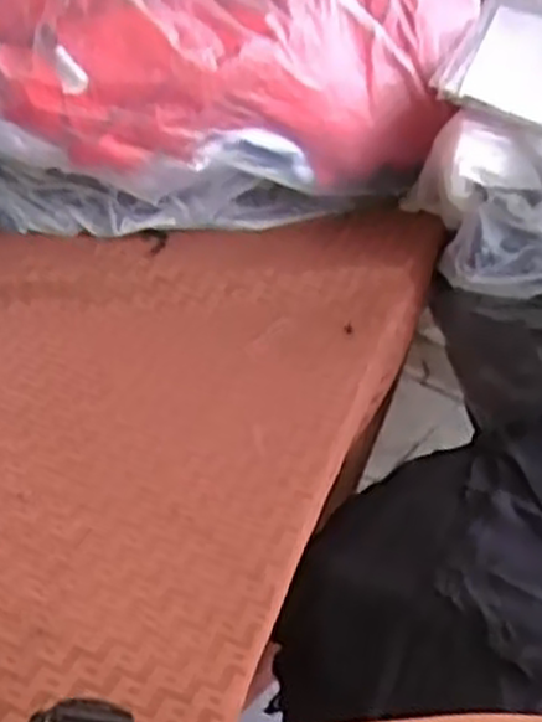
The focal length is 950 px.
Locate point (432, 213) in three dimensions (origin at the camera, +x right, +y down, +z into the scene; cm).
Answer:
(14.5, -13.3, 87.4)

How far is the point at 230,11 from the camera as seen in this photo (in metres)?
0.710

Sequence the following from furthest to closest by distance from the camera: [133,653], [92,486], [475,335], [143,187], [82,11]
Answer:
1. [475,335]
2. [143,187]
3. [82,11]
4. [92,486]
5. [133,653]

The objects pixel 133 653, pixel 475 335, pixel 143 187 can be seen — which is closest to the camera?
pixel 133 653

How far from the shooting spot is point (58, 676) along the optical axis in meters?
0.503

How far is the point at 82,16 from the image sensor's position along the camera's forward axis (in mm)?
679

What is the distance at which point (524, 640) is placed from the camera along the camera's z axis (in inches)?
22.89

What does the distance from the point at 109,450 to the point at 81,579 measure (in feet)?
0.350

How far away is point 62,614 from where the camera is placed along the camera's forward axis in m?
0.536

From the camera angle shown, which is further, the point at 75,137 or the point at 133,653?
the point at 75,137

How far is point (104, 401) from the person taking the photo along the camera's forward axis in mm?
672

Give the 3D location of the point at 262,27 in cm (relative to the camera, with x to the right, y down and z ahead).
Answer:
(-0.7, -25.2, 71.4)

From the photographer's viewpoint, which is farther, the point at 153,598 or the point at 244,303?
the point at 244,303

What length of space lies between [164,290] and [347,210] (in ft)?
0.661

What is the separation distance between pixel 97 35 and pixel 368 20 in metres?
0.232

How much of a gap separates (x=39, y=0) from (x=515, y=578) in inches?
20.60

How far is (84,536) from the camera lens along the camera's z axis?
22.84 inches

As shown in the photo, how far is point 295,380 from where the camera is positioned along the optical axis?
0.726 meters

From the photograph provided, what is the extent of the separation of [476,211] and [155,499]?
1.206 feet

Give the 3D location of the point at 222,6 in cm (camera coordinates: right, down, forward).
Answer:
(-3.7, -26.7, 71.1)

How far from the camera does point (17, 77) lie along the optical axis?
66.8 cm

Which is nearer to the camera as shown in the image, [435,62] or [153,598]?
[153,598]

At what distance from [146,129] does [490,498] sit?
1.190 feet
